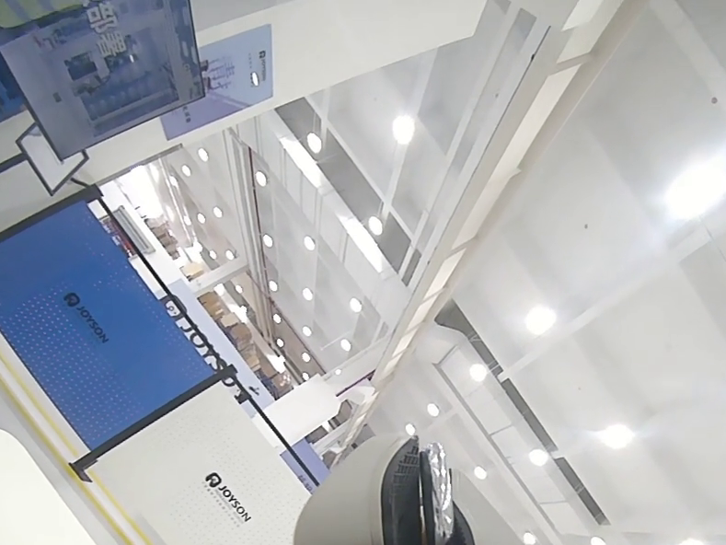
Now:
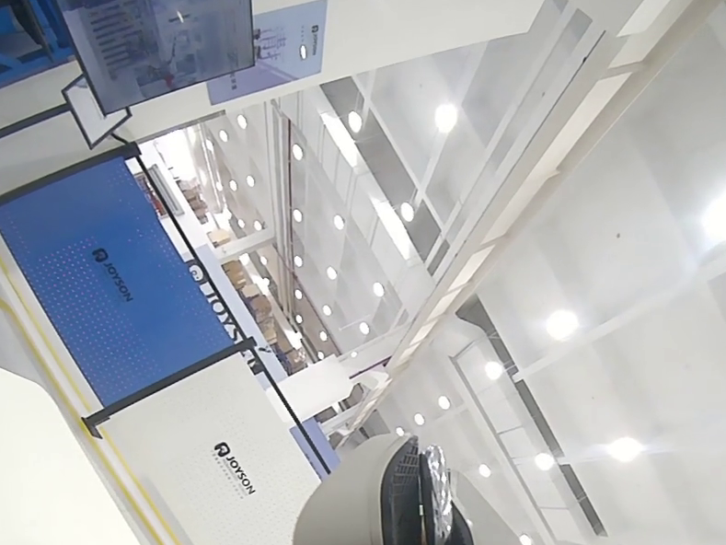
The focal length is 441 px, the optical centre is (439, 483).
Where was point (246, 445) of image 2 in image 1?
[237, 473]
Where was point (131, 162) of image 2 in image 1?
[94, 205]
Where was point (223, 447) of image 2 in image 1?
[214, 478]
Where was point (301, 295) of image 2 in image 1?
[279, 318]
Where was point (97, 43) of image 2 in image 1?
[46, 89]
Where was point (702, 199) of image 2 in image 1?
[664, 181]
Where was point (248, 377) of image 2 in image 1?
[234, 406]
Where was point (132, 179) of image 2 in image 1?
[96, 222]
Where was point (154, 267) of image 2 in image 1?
[127, 306]
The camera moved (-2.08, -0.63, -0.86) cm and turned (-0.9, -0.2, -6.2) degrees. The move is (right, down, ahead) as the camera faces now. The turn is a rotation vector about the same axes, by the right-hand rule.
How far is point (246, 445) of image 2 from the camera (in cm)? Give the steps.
In image 1: (237, 473)
Lens distortion: small
Corrected for the turn = (237, 473) rotated by (0.9, 0.2, 6.2) degrees = (241, 444)
Disparity in x = 241 - 246 = -5 px, too small to triangulate
Depth ≈ 226.8 cm
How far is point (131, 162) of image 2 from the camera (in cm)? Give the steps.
In image 1: (94, 205)
Lens distortion: too large to triangulate
Depth ≈ 215.0 cm
